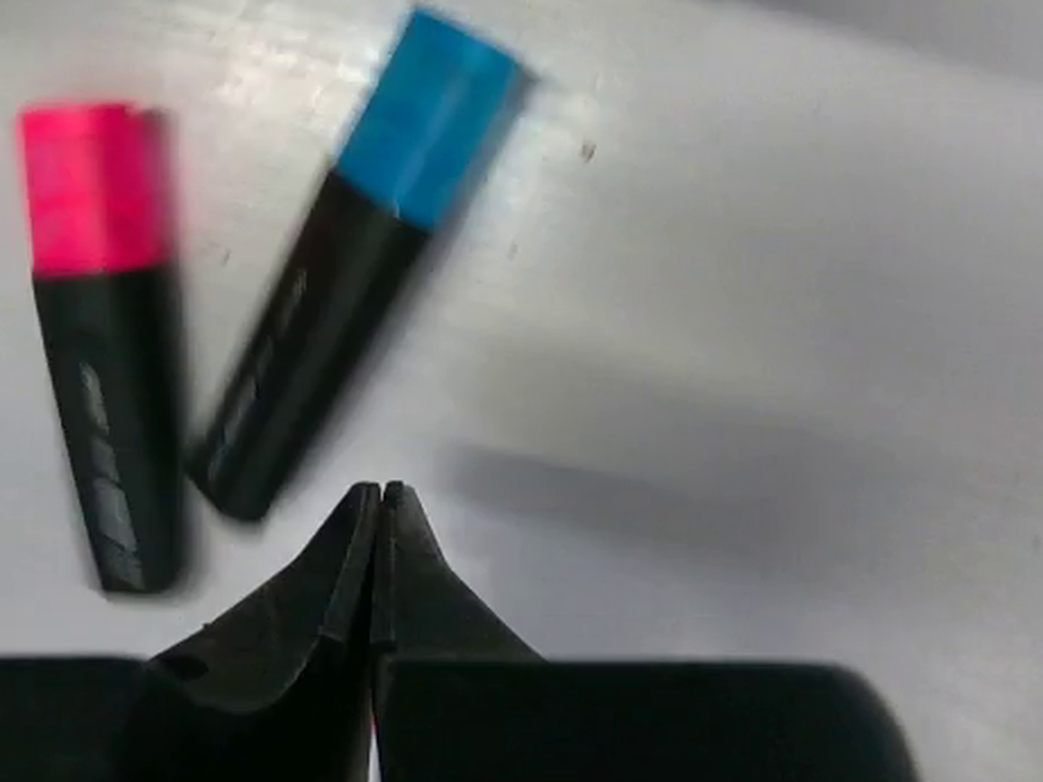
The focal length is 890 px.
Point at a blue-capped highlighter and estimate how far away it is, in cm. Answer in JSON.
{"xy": [438, 98], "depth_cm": 15.2}
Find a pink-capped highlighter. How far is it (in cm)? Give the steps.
Location: (96, 166)
Opposite edges: (90, 105), (135, 593)
Size in pixels = √((135 - 90)² + (593 - 105)²) = 490 px
Actual size ≈ 10.0 cm
Distance from the camera = focal length · actual size / size in pixels = 890 · 10.0 / 490 = 18.2 cm
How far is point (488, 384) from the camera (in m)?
0.176
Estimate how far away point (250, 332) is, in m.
0.175
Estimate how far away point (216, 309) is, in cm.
18.4
